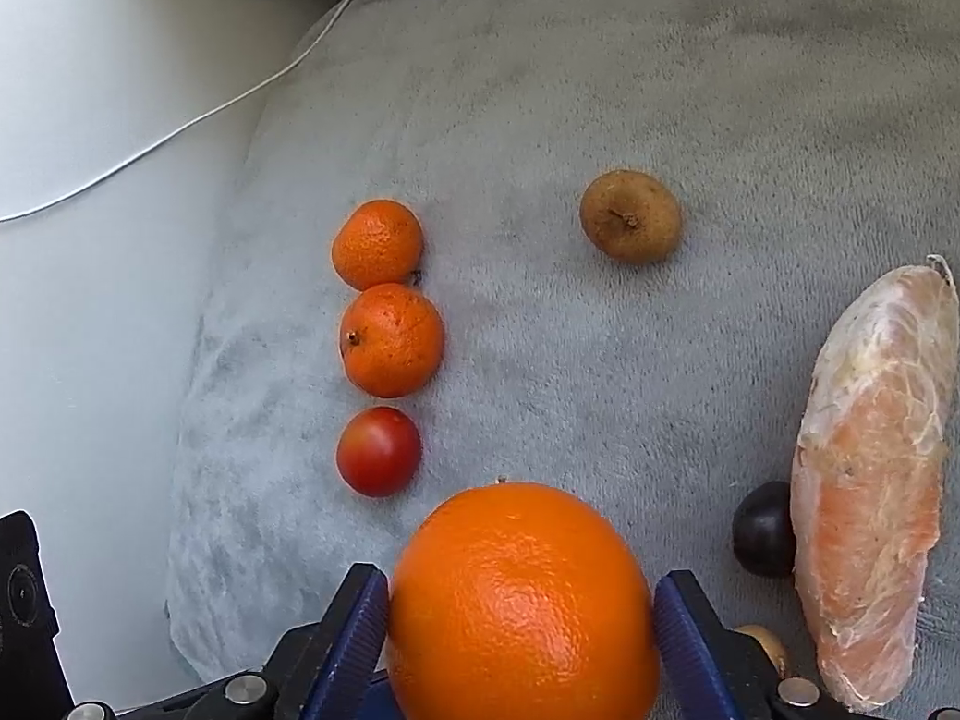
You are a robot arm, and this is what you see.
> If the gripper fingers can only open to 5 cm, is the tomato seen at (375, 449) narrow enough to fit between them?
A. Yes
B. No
A.
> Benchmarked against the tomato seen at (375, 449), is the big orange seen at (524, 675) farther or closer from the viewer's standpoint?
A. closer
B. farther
A.
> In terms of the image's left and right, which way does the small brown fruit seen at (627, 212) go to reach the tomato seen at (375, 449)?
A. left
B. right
A.
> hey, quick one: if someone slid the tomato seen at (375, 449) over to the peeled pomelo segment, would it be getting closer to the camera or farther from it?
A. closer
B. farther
A.
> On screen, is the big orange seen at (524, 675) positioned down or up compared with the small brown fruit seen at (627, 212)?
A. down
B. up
A.
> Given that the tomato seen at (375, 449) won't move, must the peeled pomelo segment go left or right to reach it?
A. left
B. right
A.
